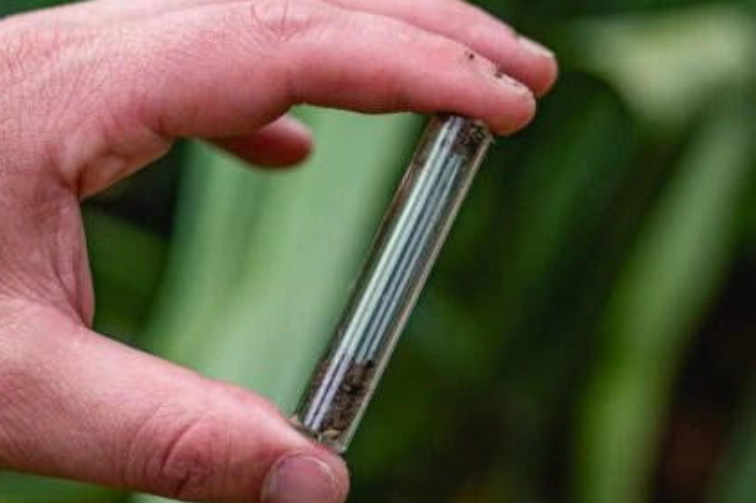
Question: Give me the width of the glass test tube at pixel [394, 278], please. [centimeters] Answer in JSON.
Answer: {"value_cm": 1.1}

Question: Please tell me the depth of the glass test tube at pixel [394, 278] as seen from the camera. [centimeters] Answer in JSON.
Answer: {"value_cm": 42.2}

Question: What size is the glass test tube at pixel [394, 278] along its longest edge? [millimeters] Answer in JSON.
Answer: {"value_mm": 60}

